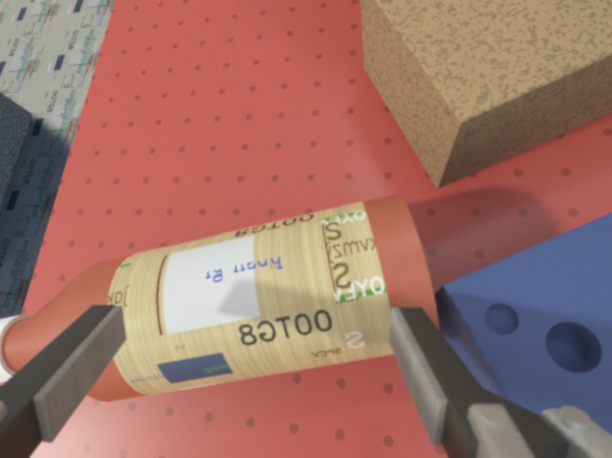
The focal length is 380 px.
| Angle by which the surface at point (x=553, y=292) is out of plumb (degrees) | 90° |
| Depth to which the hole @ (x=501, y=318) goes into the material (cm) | 0.3 cm |
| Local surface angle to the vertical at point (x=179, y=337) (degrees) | 65° |
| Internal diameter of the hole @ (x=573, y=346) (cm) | 1.5 cm |
